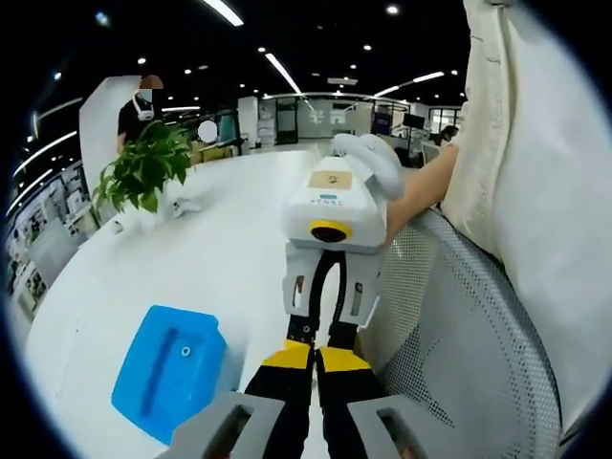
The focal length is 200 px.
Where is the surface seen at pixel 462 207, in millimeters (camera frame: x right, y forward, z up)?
(156, 172, 45)

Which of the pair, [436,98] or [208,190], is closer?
[208,190]

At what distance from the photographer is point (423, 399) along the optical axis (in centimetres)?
14.7

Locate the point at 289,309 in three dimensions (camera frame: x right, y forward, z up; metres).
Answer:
(-0.023, 0.162, -0.050)

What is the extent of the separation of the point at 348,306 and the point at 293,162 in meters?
1.112

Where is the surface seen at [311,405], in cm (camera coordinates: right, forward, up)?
(-0.6, 17.1, -17.1)

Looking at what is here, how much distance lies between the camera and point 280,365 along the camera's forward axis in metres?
0.086

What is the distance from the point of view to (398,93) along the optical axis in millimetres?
3981

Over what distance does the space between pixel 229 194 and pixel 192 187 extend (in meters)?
0.324

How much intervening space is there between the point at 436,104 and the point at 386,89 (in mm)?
1585

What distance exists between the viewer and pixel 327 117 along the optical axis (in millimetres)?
4461

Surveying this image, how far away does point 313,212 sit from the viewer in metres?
0.111

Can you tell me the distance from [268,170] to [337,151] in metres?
0.933

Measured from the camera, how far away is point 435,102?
3839 millimetres

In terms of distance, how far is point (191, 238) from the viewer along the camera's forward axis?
448 millimetres

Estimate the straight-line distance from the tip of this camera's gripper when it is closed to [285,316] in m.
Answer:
0.171

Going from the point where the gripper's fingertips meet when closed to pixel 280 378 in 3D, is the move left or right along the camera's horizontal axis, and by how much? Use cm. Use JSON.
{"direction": "left", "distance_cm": 2.0}

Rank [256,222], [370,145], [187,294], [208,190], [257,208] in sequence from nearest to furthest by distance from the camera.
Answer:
[370,145], [187,294], [256,222], [257,208], [208,190]

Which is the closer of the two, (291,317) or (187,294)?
(291,317)

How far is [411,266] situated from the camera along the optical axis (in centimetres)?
24.4

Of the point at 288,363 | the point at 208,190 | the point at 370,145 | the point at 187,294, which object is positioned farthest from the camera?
the point at 208,190

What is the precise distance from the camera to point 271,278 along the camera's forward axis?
1.106 feet

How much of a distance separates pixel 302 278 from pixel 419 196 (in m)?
0.170

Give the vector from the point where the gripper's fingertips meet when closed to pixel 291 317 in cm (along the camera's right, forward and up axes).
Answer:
(-2.5, 4.5, 0.1)

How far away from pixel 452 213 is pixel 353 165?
0.154 meters

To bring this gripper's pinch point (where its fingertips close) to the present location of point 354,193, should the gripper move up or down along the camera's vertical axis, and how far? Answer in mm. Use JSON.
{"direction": "up", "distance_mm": 89}
